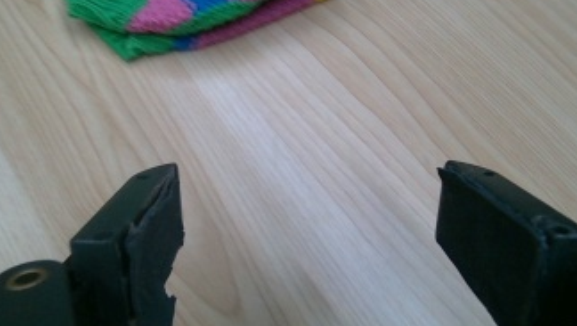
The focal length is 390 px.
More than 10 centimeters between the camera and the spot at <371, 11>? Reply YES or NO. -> YES
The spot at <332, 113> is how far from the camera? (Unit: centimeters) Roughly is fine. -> That's 18 centimeters.
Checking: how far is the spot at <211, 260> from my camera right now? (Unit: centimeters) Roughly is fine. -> Roughly 14 centimeters from the viewpoint.
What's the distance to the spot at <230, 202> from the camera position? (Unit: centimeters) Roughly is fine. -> It's about 15 centimeters away.
